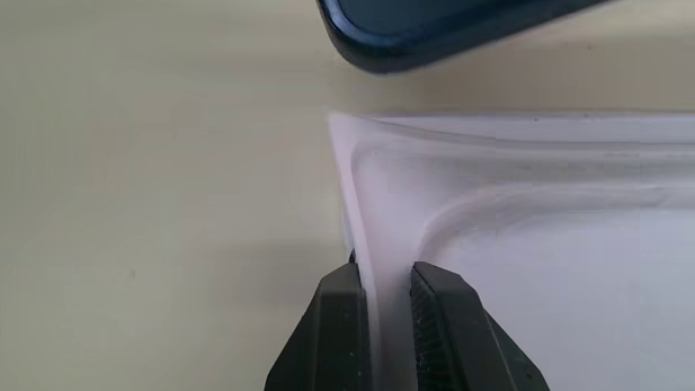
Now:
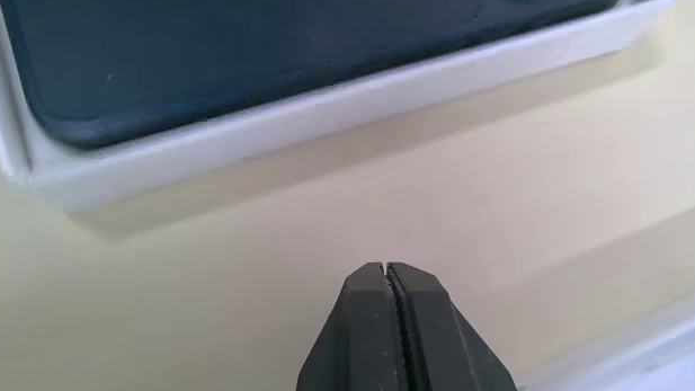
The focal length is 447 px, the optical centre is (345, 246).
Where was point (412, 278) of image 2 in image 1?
on the gripper
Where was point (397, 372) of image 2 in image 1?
on the gripper
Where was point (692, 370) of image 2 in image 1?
out of view
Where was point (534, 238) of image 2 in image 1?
out of view
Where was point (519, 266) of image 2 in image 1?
out of view
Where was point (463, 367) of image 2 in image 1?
on the gripper
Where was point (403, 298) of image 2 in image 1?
on the gripper
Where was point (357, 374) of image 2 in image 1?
on the gripper
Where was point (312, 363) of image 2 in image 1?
on the gripper
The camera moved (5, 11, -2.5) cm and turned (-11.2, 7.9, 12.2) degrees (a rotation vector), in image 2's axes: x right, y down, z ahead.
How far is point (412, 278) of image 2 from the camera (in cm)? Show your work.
In image 1: it moves with the camera, so can't triangulate
Depth ≈ 8.3 cm
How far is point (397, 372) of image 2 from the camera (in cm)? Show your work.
In image 1: it moves with the camera, so can't triangulate
Depth ≈ 6.4 cm
